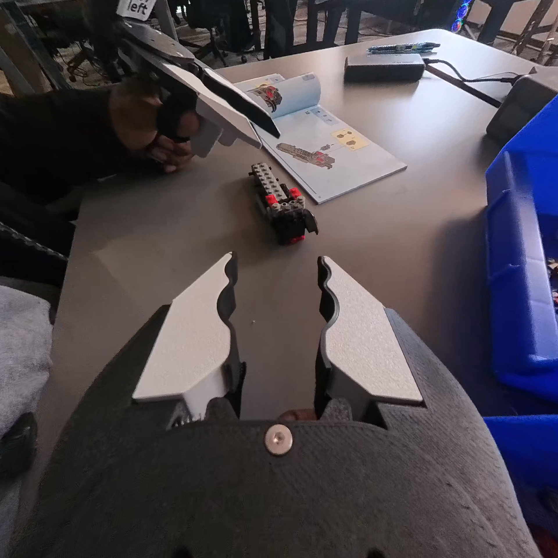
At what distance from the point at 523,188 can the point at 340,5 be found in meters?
1.21

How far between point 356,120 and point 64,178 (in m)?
0.39

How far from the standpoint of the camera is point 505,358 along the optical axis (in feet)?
0.41

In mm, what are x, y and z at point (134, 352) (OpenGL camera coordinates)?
(-45, -23, -73)

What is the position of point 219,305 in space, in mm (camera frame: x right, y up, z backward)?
(-24, -11, -95)

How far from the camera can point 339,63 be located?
46.8 cm

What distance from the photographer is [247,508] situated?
41mm

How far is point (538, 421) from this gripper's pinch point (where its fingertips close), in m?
0.13

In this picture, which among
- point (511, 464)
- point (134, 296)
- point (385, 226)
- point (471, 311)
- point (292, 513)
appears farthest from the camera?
point (385, 226)

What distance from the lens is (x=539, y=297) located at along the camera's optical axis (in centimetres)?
12.8

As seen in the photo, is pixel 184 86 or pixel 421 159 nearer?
pixel 184 86

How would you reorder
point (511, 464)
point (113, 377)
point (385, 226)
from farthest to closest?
1. point (385, 226)
2. point (511, 464)
3. point (113, 377)

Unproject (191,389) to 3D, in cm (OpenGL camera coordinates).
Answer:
(-2.4, -3.0, -6.3)

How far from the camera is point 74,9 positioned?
5.200 ft

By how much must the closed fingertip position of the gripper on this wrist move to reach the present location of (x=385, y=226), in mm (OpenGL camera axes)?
(107, 37, -78)

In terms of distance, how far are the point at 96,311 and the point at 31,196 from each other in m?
0.20

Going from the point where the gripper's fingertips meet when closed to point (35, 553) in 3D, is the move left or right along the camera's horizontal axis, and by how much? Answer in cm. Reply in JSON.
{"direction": "left", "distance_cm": 3.9}

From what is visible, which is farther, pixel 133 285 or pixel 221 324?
pixel 133 285

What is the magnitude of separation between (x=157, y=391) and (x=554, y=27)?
6.607 ft

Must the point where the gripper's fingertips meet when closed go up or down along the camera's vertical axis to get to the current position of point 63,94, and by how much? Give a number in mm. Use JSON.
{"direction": "up", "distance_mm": 177}

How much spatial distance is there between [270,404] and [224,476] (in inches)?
4.63

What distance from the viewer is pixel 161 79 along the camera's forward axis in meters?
0.20

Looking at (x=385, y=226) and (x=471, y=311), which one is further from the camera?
(x=385, y=226)

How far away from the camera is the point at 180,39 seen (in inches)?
114.69

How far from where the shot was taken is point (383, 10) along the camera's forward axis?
1029 mm

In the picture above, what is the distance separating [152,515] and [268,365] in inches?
5.10

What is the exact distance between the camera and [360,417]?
6.7cm
